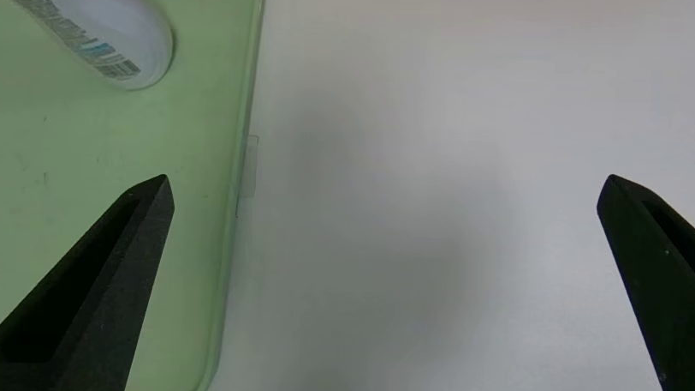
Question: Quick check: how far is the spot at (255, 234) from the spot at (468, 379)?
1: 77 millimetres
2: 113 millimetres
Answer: 2

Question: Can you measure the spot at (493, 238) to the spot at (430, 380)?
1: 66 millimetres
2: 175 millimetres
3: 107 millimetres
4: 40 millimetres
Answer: 1

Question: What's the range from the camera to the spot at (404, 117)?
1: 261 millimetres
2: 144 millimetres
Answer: 1

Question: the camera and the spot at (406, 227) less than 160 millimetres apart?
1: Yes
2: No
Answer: 2

